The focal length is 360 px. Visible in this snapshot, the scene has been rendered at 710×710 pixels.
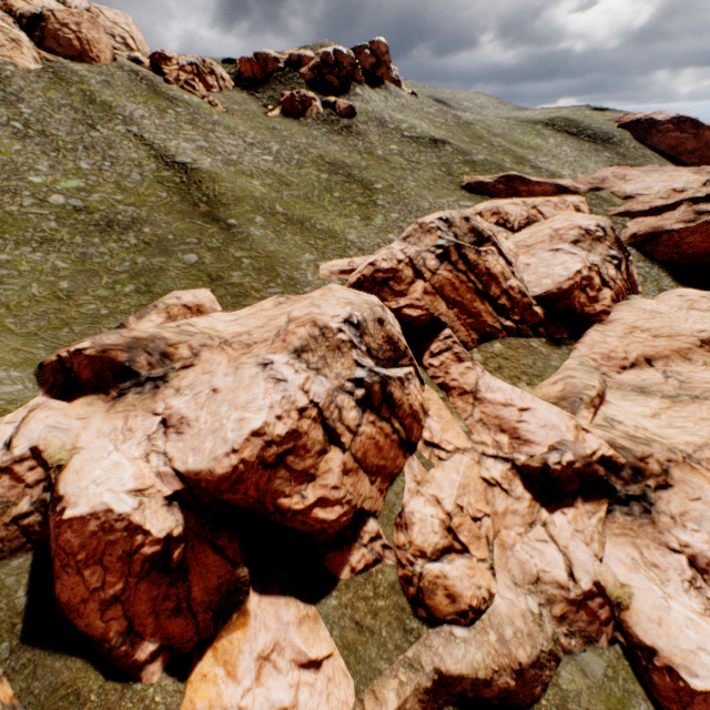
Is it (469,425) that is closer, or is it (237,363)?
(237,363)

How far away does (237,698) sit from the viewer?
41.6 ft

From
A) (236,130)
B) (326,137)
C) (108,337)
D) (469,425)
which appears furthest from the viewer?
(326,137)

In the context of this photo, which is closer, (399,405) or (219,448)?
(219,448)

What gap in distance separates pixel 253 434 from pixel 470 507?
12322 mm

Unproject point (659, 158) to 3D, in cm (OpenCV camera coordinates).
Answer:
(5817, -3761, 6781)

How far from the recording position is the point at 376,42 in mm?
67625

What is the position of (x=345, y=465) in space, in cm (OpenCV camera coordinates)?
(-45, 532, 1711)

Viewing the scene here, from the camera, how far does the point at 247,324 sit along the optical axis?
23.7 metres

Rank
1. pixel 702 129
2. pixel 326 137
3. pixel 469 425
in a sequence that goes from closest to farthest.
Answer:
pixel 469 425 → pixel 326 137 → pixel 702 129

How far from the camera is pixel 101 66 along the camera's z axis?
48.8m

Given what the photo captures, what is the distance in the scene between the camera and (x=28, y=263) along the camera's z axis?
86.4 ft

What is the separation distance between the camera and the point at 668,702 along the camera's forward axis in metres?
14.7

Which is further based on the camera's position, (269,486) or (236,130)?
(236,130)

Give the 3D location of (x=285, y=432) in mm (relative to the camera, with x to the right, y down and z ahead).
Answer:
(-3099, 3446, 15867)

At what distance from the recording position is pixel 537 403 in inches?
921

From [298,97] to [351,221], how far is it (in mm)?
33824

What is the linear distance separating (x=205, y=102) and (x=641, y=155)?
7673 cm

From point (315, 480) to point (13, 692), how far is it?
12591 mm

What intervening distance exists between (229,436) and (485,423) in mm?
16248

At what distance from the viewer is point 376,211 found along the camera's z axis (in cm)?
4209

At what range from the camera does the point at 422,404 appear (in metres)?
22.8

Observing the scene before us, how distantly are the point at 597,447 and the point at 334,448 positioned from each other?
15.4 meters
